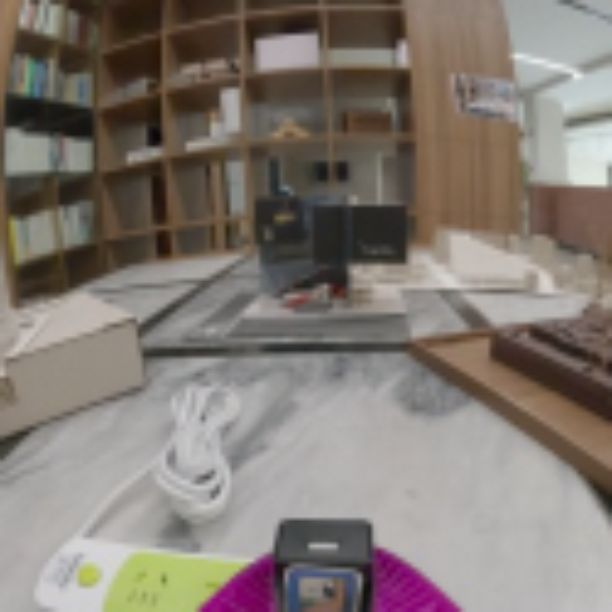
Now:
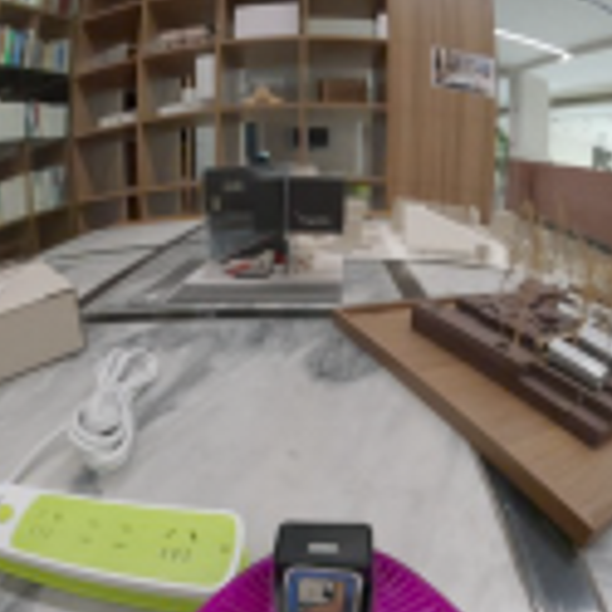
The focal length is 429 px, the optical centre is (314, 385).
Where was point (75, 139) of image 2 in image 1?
[102, 174]
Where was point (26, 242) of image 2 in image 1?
[56, 278]
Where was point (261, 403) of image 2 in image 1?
[361, 441]
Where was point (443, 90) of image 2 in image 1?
[467, 116]
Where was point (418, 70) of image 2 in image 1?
[441, 98]
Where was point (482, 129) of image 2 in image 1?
[507, 155]
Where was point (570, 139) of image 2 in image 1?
[586, 159]
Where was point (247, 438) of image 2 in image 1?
[356, 478]
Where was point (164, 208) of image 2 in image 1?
[193, 245]
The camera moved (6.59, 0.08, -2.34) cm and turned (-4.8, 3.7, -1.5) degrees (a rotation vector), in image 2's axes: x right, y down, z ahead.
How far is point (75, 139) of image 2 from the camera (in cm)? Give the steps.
Same point in image 1: (102, 174)
Lens distortion: too large to triangulate
Estimated depth ≈ 225.1 cm
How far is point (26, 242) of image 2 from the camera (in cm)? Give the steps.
Same point in image 1: (56, 278)
Lens distortion: too large to triangulate
Estimated depth ≈ 210.3 cm
